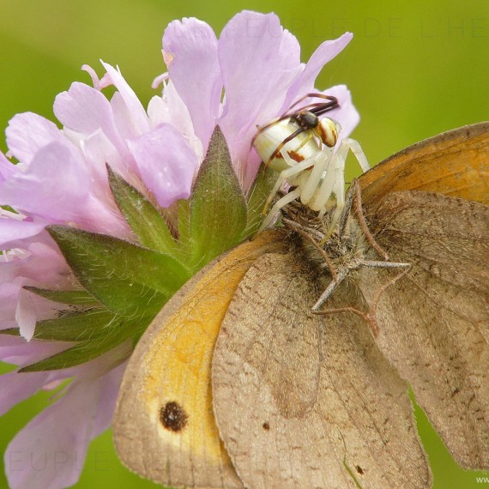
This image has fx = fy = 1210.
> The pink petal @ (254, 76) — how wide is it in reality? Answer in a sentence.
The pink petal @ (254, 76) measures 0.2 inches across.
> wondering how long the pink petal @ (254, 76) is
Answer in a sentence.
Lengthwise, the pink petal @ (254, 76) comes in at around 0.5 inches.
> Estimate the distance from the camera to the pale pink petal lobe @ (196, 71). Answer in a sentence.
Measured from the camera, the pale pink petal lobe @ (196, 71) is 3.4 inches away.
